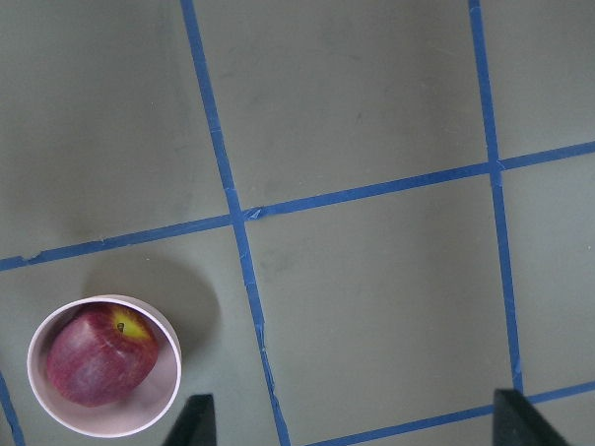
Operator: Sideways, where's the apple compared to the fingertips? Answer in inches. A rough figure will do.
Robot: Left: 7 inches
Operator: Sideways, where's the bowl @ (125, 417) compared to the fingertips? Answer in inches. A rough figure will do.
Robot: Left: 7 inches
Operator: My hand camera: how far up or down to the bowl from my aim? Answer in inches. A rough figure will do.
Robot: Down: 5 inches
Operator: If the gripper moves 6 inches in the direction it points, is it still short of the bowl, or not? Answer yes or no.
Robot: Yes
